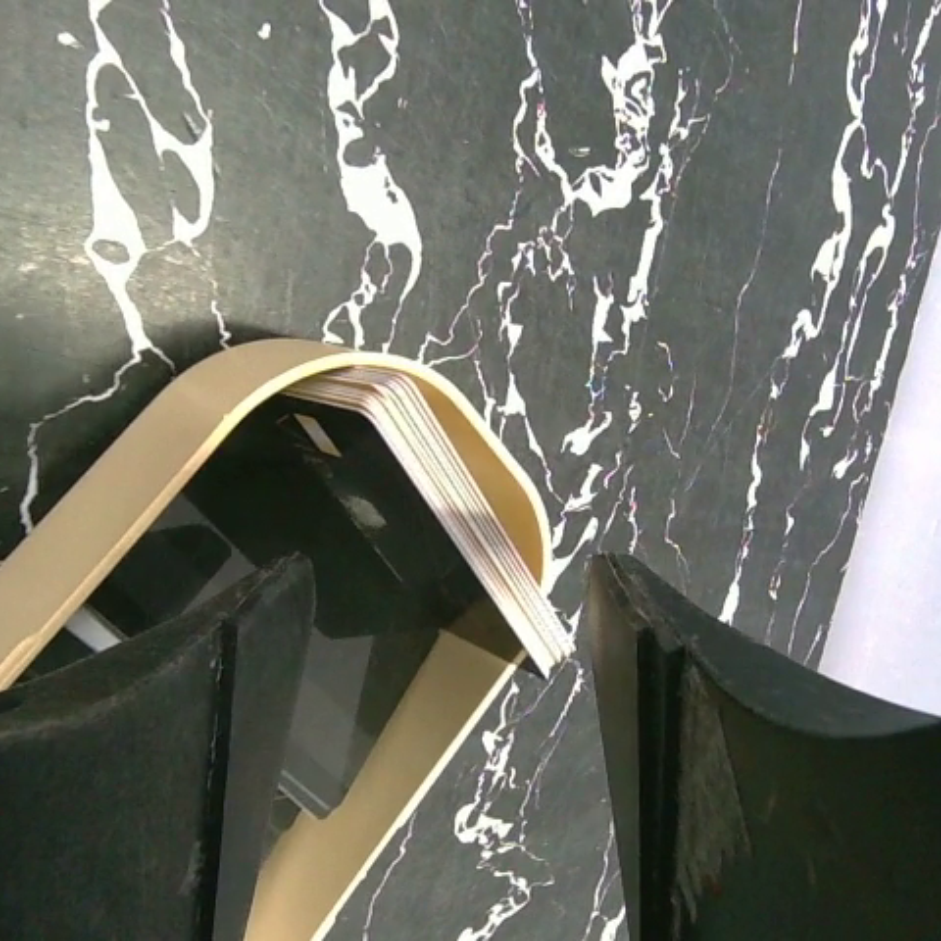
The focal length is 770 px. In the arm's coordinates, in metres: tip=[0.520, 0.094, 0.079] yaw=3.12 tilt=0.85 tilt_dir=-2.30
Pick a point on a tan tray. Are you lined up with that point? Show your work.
Tan tray: at (22, 606)
Where the gripper would land if lowered straight down: (350, 512)
Offset right in the picture ~ -0.069 m
Offset up in the picture ~ 0.000 m
Picture right, in the arm's axes = (cos(yaw), sin(yaw)) = (cos(3.12), sin(3.12)) = (-1.000, 0.022)
Picture up, in the arm's axes = (-sin(yaw), cos(yaw)) = (-0.022, -1.000)
Move = offset right * picture right + offset up * picture up = -0.069 * (-1.000, 0.022) + 0.000 * (-0.022, -1.000) = (0.069, -0.002) m
Target = tip + move = (0.520, 0.094) + (0.069, -0.002) = (0.589, 0.092) m
Distance to move = sqrt(0.069**2 + (-0.002)**2) = 0.069 m
Lined up (within 0.02 m)? 0.069 >= 0.02, so no
